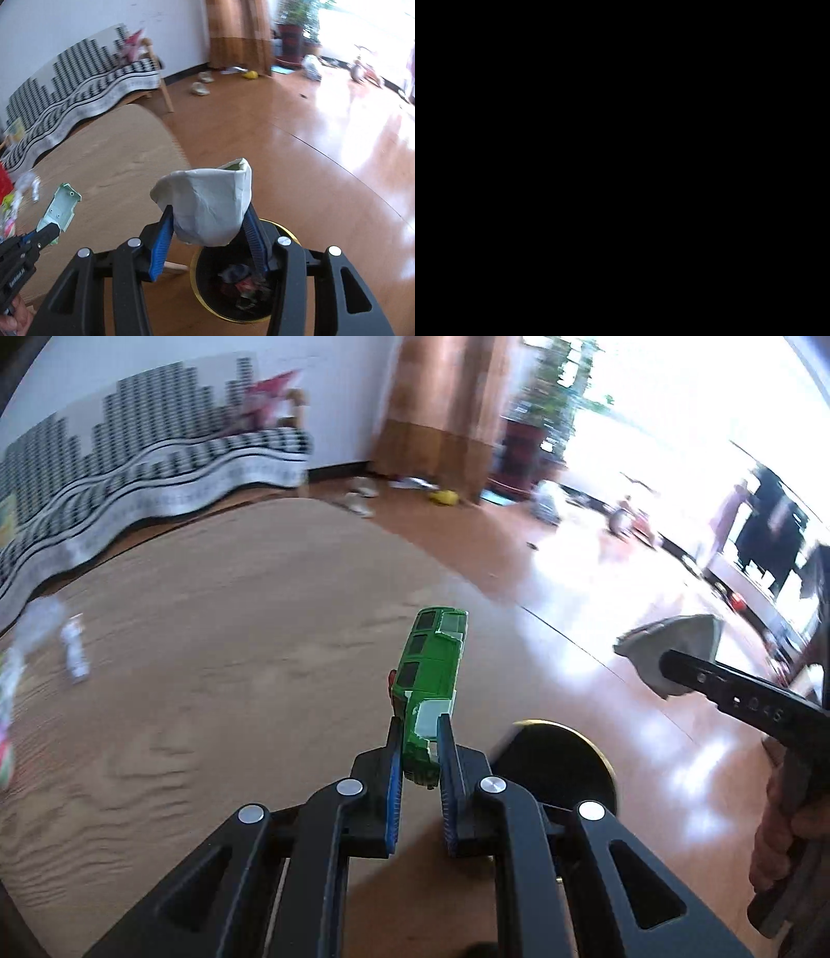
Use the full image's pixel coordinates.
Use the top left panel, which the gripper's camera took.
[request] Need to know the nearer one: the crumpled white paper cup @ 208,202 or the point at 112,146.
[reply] crumpled white paper cup @ 208,202
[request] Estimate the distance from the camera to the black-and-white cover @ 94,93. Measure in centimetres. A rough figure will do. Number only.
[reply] 89
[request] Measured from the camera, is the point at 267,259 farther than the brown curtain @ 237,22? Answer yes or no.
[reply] No
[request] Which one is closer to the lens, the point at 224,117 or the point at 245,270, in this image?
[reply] point at 245,270
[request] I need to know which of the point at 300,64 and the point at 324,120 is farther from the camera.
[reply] point at 300,64
